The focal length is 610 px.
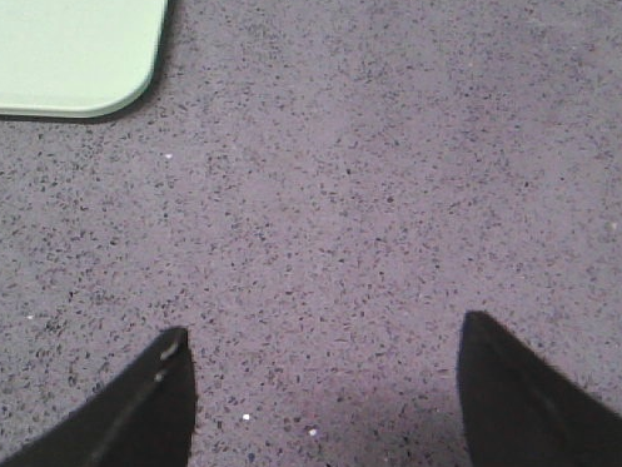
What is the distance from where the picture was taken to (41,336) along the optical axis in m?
0.272

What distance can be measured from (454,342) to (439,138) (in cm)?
11.4

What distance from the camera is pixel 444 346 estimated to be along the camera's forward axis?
0.903ft

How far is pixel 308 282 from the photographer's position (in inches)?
11.34

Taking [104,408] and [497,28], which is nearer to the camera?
[104,408]

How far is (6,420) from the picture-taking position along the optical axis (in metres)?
0.255

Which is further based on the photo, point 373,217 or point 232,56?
point 232,56

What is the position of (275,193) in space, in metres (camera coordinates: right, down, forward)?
(-0.018, -0.020, 0.311)

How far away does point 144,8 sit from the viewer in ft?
1.210

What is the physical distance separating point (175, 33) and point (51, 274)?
0.534 ft

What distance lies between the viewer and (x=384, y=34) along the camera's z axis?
369mm

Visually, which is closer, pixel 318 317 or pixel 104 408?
pixel 104 408

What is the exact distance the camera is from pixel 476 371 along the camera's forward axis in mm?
104

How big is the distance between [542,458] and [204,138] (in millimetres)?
274

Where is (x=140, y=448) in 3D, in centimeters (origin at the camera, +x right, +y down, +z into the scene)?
(-2.3, 2.9, 8.6)

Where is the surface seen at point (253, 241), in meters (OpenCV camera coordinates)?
(-0.028, 0.004, 0.298)

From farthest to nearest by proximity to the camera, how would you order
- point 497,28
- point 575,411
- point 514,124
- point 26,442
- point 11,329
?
1. point 497,28
2. point 514,124
3. point 11,329
4. point 26,442
5. point 575,411

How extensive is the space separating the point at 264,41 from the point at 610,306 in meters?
0.234

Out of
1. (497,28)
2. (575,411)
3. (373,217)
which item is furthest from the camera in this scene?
(497,28)

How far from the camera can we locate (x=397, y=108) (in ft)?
1.119

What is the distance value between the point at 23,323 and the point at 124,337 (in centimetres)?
4.5

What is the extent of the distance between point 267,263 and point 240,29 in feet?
0.519

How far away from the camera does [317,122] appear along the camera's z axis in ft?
1.096
